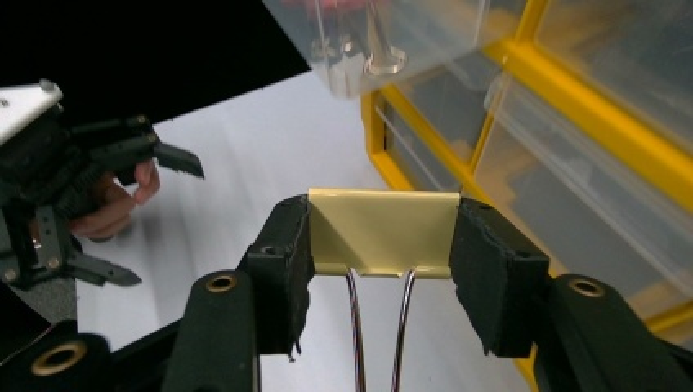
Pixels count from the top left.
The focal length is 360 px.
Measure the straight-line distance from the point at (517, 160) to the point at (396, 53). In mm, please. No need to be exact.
94 millimeters.
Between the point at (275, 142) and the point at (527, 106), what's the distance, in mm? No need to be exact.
318 millimeters.
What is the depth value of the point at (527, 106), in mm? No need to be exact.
162 millimeters.
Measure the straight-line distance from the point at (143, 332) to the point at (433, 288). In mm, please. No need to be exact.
261 millimeters.
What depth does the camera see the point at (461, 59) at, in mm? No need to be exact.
191 millimeters.
